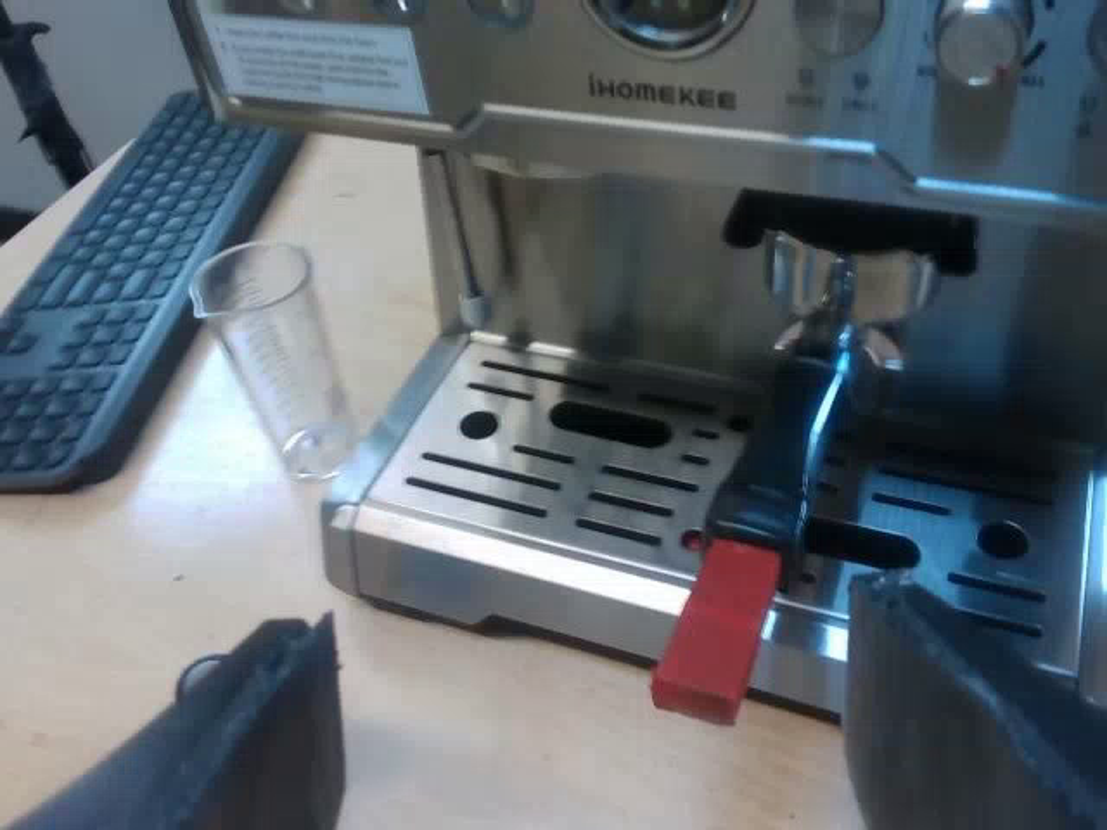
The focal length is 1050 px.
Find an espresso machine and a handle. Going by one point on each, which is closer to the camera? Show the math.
Espresso machine: at (770, 251), depth ≈ 35.0 cm
Handle: at (701, 675), depth ≈ 25.8 cm
Comparison: 25.8 < 35.0
Closer to the camera: handle
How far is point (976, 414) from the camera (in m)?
0.441
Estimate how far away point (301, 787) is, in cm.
10.1
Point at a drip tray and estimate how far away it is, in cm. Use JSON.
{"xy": [585, 466], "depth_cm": 45.1}
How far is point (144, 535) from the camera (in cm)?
52.4
